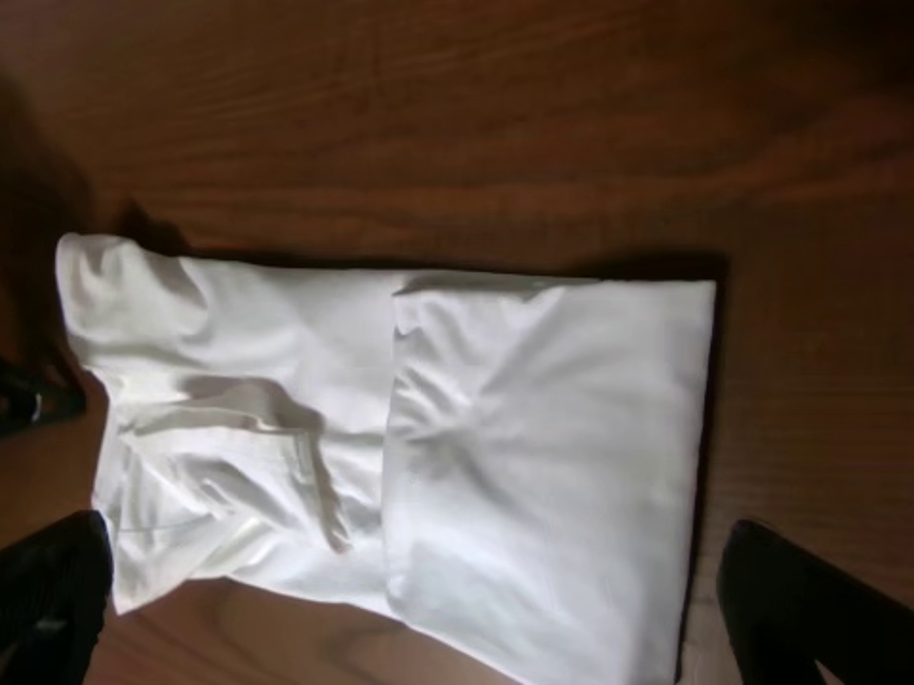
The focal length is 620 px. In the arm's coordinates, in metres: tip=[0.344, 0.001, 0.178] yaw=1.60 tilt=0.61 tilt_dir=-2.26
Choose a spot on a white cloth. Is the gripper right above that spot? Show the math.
White cloth: pixel (402, 438)
Where the gripper would land: (621, 407)
Error right in the picture ≈ -0.103 m
Error up in the picture ≈ -0.023 m
Picture right, in the arm's axes = (cos(yaw), sin(yaw)) = (cos(1.60), sin(1.60)) = (-0.029, 1.000)
Picture up, in the arm's axes = (-sin(yaw), cos(yaw)) = (-1.000, -0.029)
Move = error right × picture right + error up × picture up = -0.103 × (-0.029, 1.000) + (-0.023) × (-1.000, -0.029) = (0.026, -0.102) m
Goal = tip + move = (0.344, 0.001) + (0.026, -0.102) = (0.370, -0.101) m
Length of the move = √(0.026² + (-0.102)²) = 0.105 m
Lined up (within 0.02 m)? 0.105 ≥ 0.02, so no
